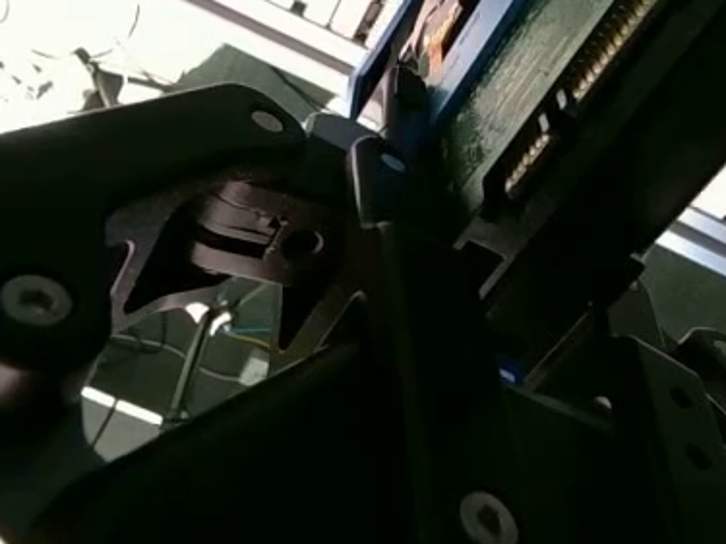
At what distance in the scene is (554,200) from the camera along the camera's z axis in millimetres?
109

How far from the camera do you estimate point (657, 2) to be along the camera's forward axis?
3.83 inches

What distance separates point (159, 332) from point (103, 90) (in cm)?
56.8

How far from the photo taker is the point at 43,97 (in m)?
1.424

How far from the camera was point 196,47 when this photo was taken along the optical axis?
1342 millimetres

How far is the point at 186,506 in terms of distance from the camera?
0.066 m

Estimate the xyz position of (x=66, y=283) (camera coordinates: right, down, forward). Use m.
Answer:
(-0.029, 0.001, 0.076)

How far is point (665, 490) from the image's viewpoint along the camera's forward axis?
0.272ft

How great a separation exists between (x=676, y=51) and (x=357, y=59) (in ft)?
1.226

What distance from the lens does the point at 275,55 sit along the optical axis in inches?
17.94

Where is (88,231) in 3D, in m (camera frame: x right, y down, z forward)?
(-0.029, -0.004, 0.083)

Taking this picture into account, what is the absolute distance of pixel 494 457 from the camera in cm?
7.8

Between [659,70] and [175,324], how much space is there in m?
1.681

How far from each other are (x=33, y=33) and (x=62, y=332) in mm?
1451

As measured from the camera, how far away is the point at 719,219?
0.511 metres

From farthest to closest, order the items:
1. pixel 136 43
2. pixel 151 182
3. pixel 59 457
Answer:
pixel 136 43 → pixel 151 182 → pixel 59 457

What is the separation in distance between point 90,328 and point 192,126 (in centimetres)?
4.1

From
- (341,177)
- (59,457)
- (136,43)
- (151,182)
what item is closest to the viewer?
(59,457)

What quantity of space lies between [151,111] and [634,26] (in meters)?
0.067

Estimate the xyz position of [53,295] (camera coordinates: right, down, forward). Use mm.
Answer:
(-29, 2, 75)

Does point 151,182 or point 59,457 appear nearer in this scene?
point 59,457

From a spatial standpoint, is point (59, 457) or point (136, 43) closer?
point (59, 457)
